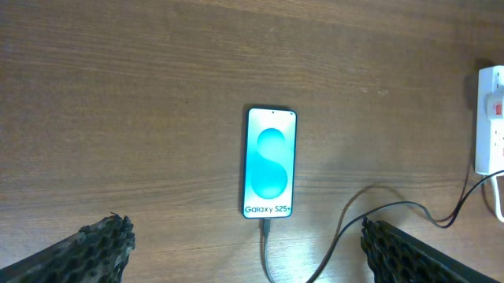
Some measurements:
Would you say the phone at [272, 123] is less than 50 cm from the gripper's fingertips? Format: JSON -> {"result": true}
